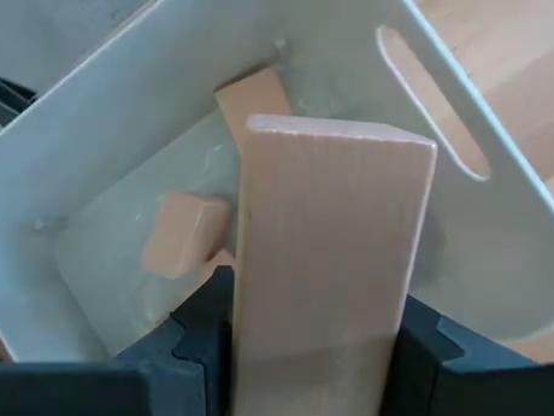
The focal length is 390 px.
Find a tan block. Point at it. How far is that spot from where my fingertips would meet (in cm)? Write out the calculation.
Where the fingertips would meet: pixel (291, 289), depth ≈ 11.0 cm
Tan block: pixel (324, 255), depth ≈ 7.0 cm
Ahead = object depth - fingertip depth = 7.0 - 11.0 = -4.0 cm
Right of the fingertips ≈ 0.2 cm
Down from the fingertips ≈ -1.3 cm
Straight-line distance = sqrt(ahead^2 + right^2 + down^2) = sqrt((-4.0)^2 + 0.2^2 + (-1.3)^2) = 4.2 cm
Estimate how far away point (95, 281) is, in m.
0.203
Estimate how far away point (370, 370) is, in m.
0.077
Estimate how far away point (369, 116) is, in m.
0.159
